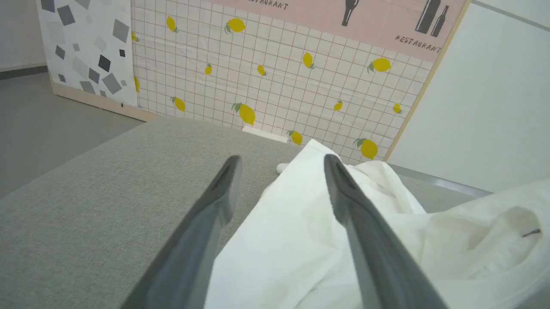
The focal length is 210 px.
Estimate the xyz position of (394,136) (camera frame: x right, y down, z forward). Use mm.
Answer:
(525, -44, 905)

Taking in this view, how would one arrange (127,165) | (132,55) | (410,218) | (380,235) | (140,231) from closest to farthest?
(380,235), (140,231), (410,218), (127,165), (132,55)

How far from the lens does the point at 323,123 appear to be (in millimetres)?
938

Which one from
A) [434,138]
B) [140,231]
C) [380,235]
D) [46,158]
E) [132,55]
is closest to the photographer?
[380,235]

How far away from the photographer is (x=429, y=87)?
940 millimetres

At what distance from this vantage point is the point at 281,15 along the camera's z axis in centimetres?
77.6

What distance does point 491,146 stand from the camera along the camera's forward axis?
3.290 feet

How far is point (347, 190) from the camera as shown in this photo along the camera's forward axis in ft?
0.273

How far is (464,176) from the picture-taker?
1099mm

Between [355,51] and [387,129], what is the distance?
0.359 metres

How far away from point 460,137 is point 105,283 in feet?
4.519

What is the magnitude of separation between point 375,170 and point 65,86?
1.535 metres

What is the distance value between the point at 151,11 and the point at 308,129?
0.821m

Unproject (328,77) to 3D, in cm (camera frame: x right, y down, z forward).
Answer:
(22.3, -28.2, 84.6)

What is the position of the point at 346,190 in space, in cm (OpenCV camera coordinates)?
(2.9, 1.8, 8.3)

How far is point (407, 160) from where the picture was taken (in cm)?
111.5

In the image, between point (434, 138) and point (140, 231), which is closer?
point (140, 231)

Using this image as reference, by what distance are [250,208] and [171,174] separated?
13.0cm

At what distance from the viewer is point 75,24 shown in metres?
0.910

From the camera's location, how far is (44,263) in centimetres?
17.4

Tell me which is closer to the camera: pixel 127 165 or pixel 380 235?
pixel 380 235

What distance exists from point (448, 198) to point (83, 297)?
572mm

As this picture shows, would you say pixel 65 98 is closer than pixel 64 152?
No
